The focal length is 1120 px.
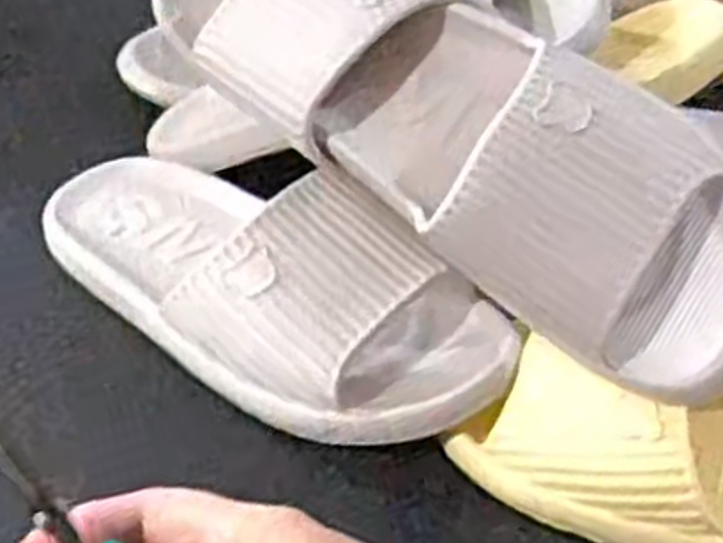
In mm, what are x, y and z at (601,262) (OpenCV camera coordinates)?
(91, -3, 421)

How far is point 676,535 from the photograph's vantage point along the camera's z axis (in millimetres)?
443

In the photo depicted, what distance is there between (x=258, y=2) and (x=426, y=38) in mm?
77

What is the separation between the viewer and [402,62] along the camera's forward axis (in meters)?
0.503

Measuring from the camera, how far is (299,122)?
49.0 cm

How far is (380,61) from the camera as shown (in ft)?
1.666

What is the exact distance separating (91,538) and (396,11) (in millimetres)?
252

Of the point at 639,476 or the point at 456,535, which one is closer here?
the point at 639,476

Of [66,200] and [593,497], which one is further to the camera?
[66,200]

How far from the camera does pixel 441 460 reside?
1.637 feet

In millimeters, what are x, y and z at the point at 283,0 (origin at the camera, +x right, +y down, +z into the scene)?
(-34, -121, 504)

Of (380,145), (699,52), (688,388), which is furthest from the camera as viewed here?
(699,52)

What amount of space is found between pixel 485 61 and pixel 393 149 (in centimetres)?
5.6

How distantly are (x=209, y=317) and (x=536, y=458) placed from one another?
15.5cm

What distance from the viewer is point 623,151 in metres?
0.431

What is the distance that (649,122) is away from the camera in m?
0.438

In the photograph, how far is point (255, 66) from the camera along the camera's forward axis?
1.647ft

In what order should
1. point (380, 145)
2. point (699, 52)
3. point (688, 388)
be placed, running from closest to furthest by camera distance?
point (688, 388) → point (380, 145) → point (699, 52)

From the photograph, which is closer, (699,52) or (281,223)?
(281,223)

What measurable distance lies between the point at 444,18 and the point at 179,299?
0.567ft

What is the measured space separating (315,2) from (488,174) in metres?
0.130

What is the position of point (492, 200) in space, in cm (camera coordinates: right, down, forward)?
(5.0, -2.7, 42.3)

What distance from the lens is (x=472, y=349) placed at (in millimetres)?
506
